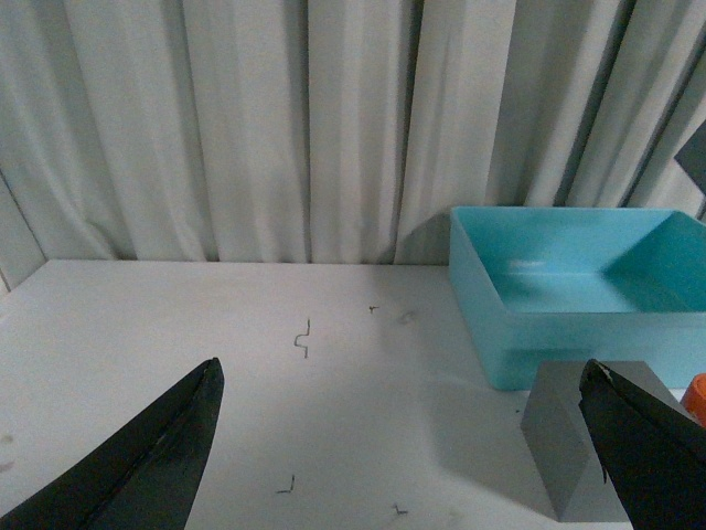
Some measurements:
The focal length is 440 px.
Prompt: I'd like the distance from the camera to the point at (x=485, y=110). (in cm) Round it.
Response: It's 52 centimetres away.

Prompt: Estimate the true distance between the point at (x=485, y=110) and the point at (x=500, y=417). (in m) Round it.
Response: Approximately 0.34 metres.

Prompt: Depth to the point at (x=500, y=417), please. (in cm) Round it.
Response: About 41 centimetres from the camera.

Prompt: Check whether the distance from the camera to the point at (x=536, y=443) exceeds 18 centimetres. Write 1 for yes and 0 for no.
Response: 1

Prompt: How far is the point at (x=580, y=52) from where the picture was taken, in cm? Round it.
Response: The depth is 48 centimetres.

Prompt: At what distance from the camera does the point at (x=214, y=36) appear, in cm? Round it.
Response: The depth is 47 centimetres.

